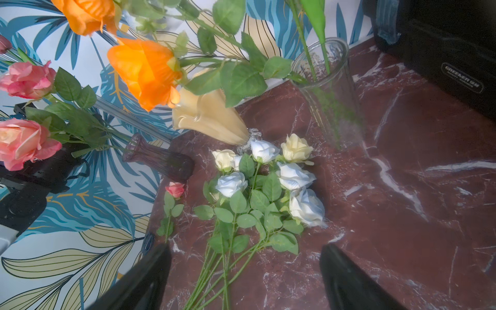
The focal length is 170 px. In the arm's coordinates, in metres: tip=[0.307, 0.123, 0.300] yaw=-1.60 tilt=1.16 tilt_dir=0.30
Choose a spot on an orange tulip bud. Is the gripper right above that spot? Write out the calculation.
Orange tulip bud: at (140, 58)
Where the gripper would land: (348, 269)
Gap right in the image ≈ -0.062 m
Gap up in the image ≈ 0.138 m
Image right, in the arm's axes = (cos(yaw), sin(yaw)) = (cos(-1.60), sin(-1.60)) = (-0.029, -1.000)
Image up, in the arm's axes = (-sin(yaw), cos(yaw)) = (1.000, -0.029)
Move = gap right · image right + gap up · image up = -0.062 · (-0.029, -1.000) + 0.138 · (1.000, -0.029) = (0.140, 0.058) m
Goal = tip + move = (0.307, 0.123) + (0.140, 0.058) = (0.447, 0.181) m
Distance to move = √(0.140² + 0.058²) = 0.152 m
Lined up (within 0.02 m)? 0.152 ≥ 0.02, so no
